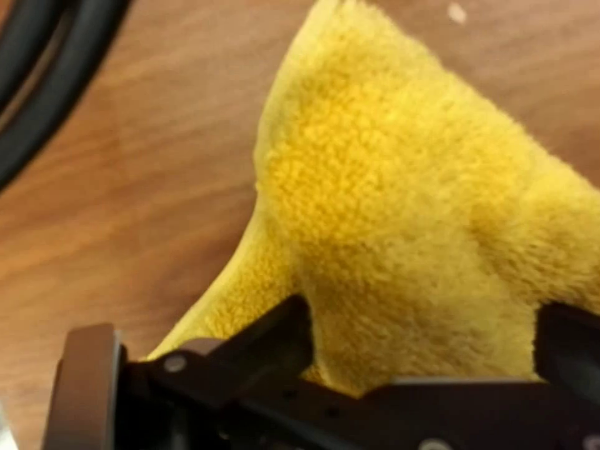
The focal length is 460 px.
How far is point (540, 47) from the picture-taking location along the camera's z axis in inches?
5.24

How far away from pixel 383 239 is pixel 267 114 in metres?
0.05

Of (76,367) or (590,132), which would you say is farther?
(590,132)

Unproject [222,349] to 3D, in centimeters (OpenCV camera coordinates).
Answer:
(-1.8, 3.0, 11.1)

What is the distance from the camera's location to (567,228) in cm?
12.3

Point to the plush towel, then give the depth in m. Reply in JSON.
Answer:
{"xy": [391, 194], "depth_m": 0.132}

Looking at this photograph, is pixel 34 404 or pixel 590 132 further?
pixel 34 404

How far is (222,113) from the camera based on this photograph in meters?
0.15

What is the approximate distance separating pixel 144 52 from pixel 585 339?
15.8 cm

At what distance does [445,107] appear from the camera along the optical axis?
0.433ft

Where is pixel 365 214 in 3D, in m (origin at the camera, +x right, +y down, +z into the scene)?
(0.019, -0.003, 0.133)

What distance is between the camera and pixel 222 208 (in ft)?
0.52

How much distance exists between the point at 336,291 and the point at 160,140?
7.9 centimetres

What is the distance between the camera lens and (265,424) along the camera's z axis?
0.08 metres

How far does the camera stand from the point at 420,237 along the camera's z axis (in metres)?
0.13

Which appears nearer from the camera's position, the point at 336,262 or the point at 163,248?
the point at 336,262

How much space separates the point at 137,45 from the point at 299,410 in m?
0.13

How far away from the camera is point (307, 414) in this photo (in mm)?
78
